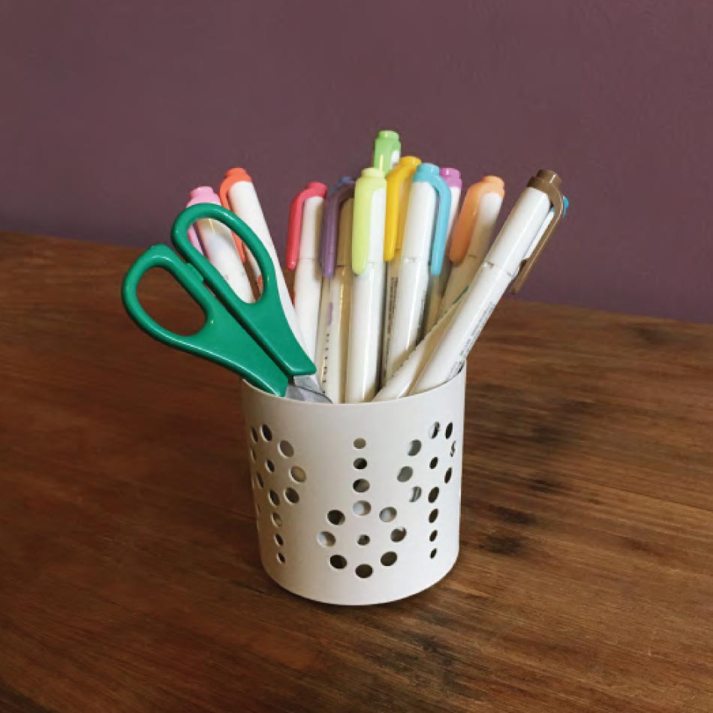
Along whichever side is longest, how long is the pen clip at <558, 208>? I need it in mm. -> around 50 mm
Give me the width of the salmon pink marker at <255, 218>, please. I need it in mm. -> around 14 mm
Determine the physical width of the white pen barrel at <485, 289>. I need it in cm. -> around 1.3 cm
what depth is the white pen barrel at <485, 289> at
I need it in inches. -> around 21.5 in
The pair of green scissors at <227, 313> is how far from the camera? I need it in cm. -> around 53.8 cm
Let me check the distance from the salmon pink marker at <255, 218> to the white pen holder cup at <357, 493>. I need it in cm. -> around 12.5 cm
